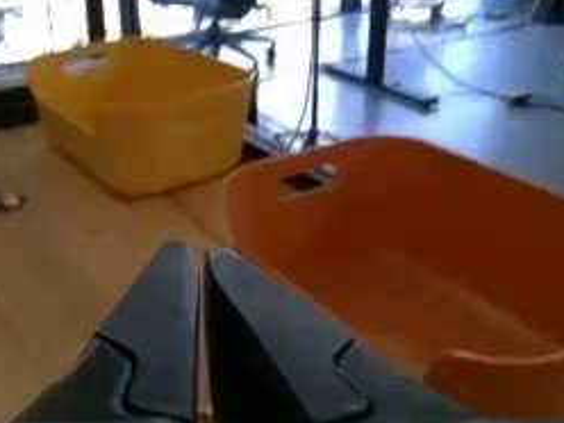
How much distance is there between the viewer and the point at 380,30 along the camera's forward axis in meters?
3.499

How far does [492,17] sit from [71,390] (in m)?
4.875

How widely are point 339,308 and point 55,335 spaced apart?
0.534ft

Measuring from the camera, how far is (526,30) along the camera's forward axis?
443.4 centimetres

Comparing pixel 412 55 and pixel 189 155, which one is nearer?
pixel 189 155

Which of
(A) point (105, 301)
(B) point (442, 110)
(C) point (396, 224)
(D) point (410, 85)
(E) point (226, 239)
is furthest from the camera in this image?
(D) point (410, 85)

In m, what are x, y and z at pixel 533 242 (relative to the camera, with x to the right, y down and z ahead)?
(0.129, 0.015, 0.419)

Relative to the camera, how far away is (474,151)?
291.0cm

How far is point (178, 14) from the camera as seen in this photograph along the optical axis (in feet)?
12.273

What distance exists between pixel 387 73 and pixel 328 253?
11.047 feet

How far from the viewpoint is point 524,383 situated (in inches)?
11.25

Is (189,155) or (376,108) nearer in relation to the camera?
(189,155)

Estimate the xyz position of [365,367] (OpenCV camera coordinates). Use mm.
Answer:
(7, 14, 73)

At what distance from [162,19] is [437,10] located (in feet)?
5.522

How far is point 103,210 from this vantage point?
0.554m

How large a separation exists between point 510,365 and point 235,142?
363 mm

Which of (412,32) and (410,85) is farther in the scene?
(412,32)

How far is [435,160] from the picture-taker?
1.503 feet

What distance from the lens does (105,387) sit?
2.49 inches

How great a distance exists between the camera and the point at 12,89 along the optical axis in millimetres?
756

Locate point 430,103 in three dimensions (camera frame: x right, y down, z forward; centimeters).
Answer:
(63.0, -47.6, 334.2)

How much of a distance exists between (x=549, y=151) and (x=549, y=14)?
192.5cm

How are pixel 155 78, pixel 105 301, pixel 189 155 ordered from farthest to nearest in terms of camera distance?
pixel 155 78
pixel 189 155
pixel 105 301
